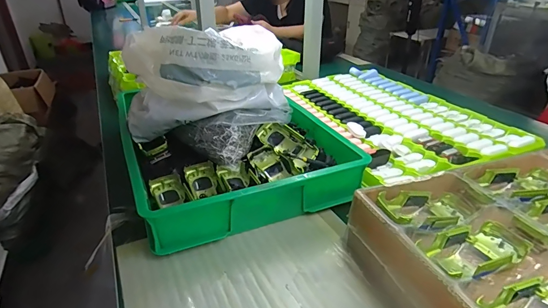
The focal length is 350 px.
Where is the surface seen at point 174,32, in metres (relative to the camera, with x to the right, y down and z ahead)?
(-0.162, -0.197, 0.561)

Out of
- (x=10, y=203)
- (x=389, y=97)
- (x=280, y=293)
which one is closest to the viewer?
(x=280, y=293)

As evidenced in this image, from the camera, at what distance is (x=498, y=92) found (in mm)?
2349

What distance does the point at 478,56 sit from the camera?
7.341 feet

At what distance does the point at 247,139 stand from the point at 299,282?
0.949 feet

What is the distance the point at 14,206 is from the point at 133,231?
1245mm

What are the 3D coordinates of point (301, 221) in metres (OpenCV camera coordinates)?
(0.043, 0.108, 0.557)

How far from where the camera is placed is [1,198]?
1.342 meters

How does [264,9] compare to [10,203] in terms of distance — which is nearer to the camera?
[10,203]

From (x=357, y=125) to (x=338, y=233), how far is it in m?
0.334

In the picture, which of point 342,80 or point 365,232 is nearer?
point 365,232

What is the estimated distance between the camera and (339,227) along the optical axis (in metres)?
0.552

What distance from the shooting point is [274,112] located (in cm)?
69.6

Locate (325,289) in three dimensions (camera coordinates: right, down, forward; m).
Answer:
(0.064, 0.172, 0.446)

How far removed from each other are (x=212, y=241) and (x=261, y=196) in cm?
10.0

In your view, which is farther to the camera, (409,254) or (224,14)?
(224,14)

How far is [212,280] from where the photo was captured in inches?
17.79

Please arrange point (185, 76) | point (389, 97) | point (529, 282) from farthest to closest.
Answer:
point (389, 97) > point (185, 76) > point (529, 282)

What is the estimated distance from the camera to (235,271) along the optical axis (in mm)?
465

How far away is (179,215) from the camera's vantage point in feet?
1.512

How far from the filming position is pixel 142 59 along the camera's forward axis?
2.027ft

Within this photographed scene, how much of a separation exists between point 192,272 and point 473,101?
7.175ft

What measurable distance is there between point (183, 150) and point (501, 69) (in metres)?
2.301
